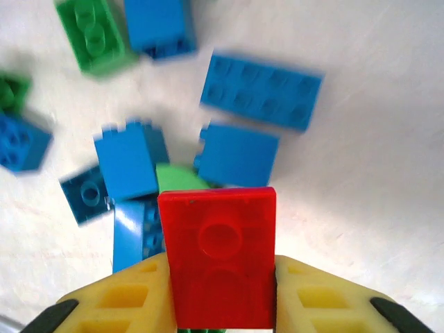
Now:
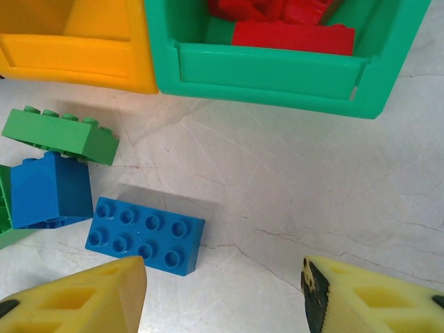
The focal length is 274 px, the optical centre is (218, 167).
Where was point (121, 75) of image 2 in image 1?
out of view
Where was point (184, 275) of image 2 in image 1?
[305, 131]
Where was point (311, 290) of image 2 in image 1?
on the gripper
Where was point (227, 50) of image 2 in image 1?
out of view
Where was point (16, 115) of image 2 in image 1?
out of view
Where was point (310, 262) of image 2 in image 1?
on the gripper
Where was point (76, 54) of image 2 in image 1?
out of view
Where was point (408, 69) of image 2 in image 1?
out of view
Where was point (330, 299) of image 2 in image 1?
on the gripper
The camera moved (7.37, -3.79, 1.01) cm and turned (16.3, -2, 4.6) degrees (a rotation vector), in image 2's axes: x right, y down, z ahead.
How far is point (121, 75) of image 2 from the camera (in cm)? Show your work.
In image 1: out of view, so can't triangulate
Estimated depth ≈ 16.0 cm
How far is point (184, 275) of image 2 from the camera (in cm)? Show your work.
In image 1: (305, 131)
Lens distortion: small
Without the rotation = (305, 131) rotated by (-16.3, 2, -4.6) degrees = (316, 202)
Shift in x = 316 − 184 = 132 px
Pixels from centre = 316 − 218 = 98 px
Depth = (focal length × move right − pixels from centre × move ahead) / shift = (274 × 7.37 − 98 × 1.01) / 132 = (2019.38 − 98.98) / 132 = 1920.4 / 132 = 14.5 cm
